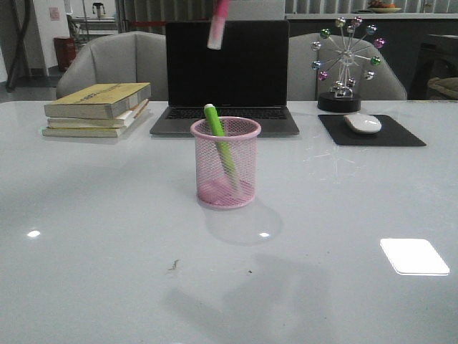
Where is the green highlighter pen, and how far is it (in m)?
(215, 120), 0.468 m
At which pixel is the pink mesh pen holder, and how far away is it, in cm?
(226, 147), 42.0 cm
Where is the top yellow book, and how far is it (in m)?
(96, 103), 0.700 m
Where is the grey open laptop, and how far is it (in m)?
(239, 68), 0.872 m
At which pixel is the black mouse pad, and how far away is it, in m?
(340, 128), 0.756 m
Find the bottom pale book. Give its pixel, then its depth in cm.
(66, 131), 71.4 cm
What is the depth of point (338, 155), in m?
0.62
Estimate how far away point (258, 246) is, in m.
0.39
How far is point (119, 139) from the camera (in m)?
0.71
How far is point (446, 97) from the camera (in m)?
1.59
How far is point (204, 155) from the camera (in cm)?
43.3
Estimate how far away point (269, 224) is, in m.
0.43
